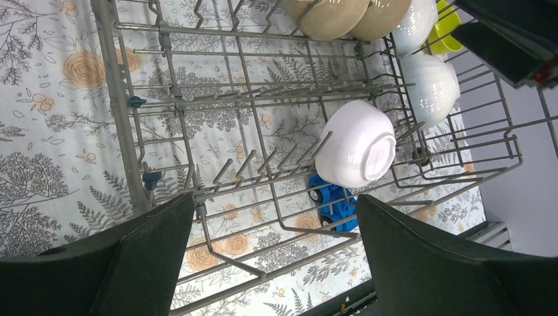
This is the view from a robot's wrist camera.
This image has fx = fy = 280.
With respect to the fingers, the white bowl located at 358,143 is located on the right.
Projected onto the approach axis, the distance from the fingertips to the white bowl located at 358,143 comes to 0.129 m.
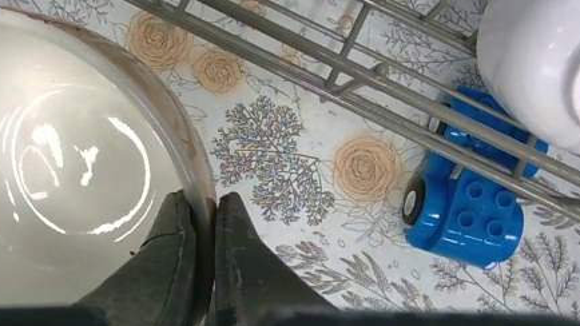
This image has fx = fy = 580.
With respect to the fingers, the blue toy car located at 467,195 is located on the right.
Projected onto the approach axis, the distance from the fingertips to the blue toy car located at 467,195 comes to 0.087 m.
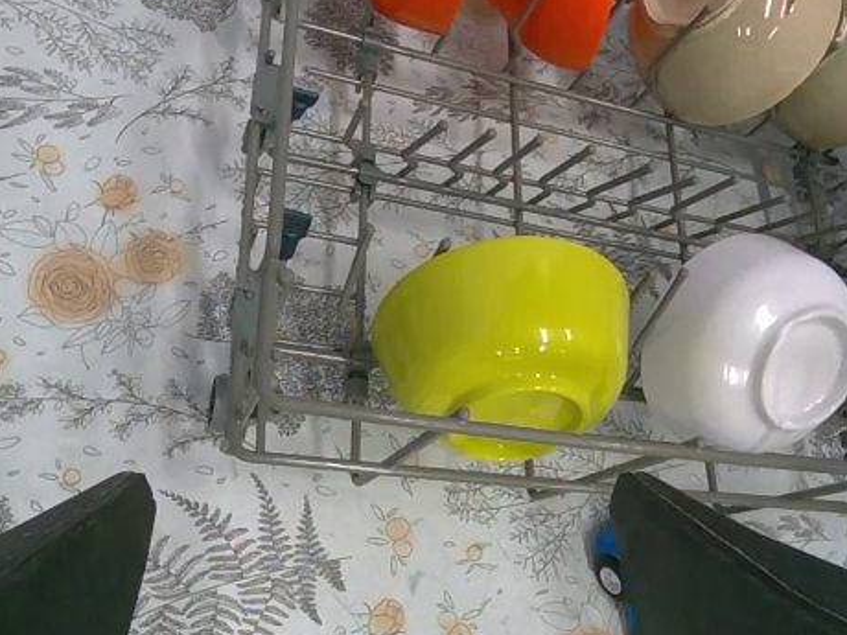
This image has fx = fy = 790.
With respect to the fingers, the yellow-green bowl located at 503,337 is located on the right.
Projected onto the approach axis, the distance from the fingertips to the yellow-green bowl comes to 0.118 m.
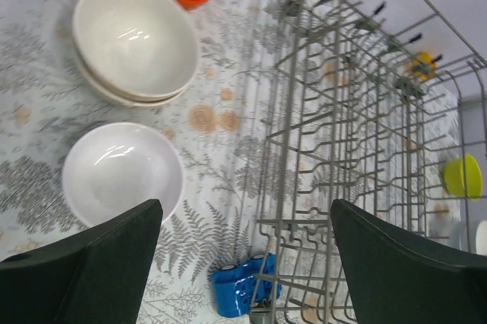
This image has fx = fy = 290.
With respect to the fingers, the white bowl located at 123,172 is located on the left.
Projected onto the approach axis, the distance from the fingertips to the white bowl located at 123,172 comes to 0.120 m.
